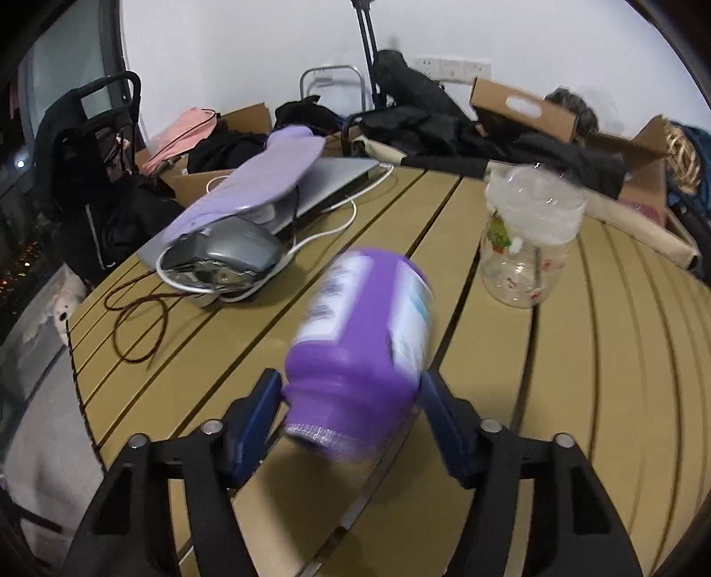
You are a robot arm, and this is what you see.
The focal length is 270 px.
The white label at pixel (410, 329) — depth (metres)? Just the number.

0.122

